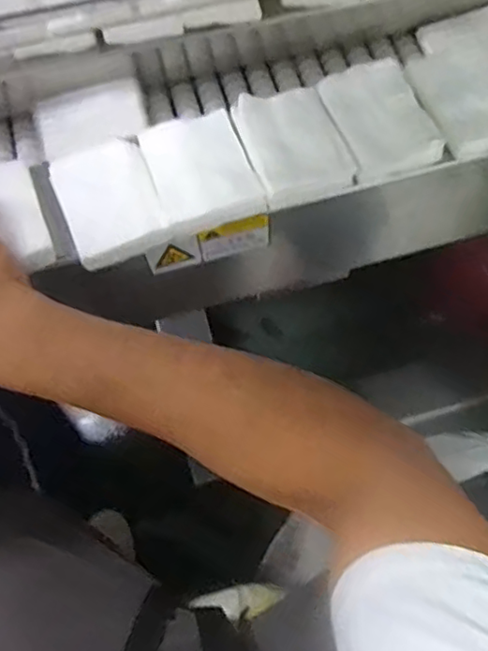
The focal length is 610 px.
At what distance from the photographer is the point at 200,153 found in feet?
1.563

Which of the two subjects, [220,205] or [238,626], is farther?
[238,626]

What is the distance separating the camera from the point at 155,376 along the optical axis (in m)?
0.363

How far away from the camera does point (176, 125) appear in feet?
1.614

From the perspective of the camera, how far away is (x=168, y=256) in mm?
501

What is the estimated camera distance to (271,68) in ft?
2.018

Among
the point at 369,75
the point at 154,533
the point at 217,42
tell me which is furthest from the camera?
the point at 154,533

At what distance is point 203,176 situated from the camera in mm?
467

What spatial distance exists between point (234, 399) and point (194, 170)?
0.199m

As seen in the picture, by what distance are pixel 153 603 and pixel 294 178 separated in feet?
1.521

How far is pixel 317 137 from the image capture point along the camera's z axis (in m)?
0.477

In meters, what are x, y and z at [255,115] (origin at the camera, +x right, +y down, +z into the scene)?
(0.009, -0.169, 0.483)

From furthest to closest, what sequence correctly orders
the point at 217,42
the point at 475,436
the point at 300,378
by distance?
the point at 475,436
the point at 217,42
the point at 300,378

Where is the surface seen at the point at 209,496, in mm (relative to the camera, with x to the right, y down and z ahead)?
(-87, 427, 1585)

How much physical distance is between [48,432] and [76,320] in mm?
1078

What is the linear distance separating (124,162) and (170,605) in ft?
1.490

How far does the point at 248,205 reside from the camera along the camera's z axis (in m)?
0.467

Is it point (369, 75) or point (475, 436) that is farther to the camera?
point (475, 436)

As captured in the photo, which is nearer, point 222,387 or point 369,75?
point 222,387

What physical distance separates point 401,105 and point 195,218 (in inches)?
7.59

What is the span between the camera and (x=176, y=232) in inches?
18.19

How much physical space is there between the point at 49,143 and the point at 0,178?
9.7 centimetres

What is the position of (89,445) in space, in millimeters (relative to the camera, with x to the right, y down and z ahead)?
(-354, 270, 1438)
